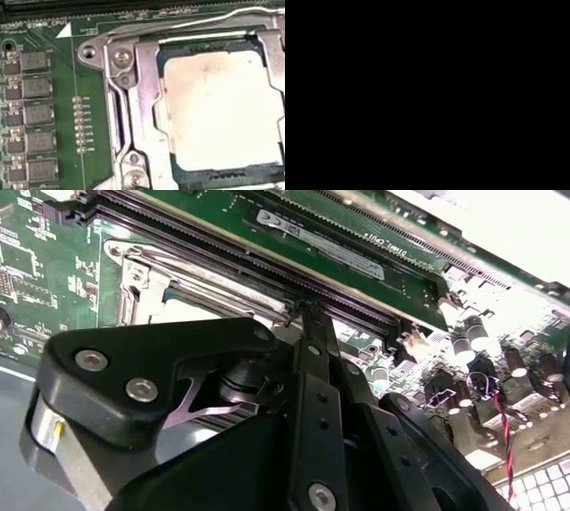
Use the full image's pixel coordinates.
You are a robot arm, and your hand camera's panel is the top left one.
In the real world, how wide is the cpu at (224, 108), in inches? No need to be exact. 2 inches
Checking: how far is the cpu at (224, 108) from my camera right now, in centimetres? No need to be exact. Around 17 centimetres.
